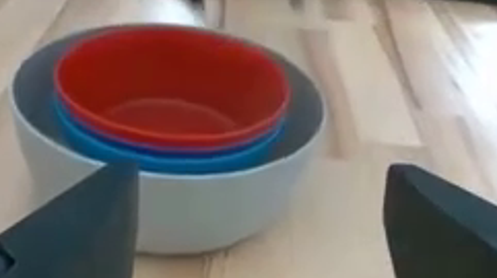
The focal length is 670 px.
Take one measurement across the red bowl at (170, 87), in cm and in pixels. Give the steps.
Physical span ≈ 11.3 cm
Edges: (56, 75), (287, 99)
Span in the image = √((287 − 56)² + (99 − 75)²) = 232 px
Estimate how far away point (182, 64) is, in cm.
37.9
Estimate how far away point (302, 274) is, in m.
0.314
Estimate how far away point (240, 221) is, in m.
0.296
